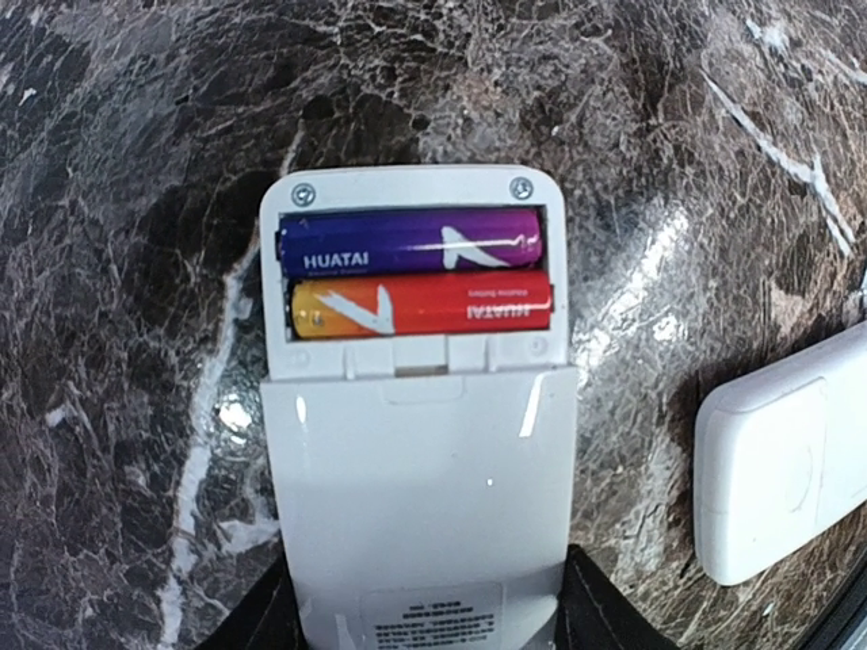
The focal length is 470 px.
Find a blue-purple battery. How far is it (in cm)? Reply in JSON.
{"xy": [371, 243], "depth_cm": 7.3}
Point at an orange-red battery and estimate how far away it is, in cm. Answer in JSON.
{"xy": [492, 301], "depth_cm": 7.4}
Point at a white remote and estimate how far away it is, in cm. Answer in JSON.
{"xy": [780, 432], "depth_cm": 8.1}
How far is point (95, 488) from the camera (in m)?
0.090
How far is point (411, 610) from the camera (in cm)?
7.8
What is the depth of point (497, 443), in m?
0.076
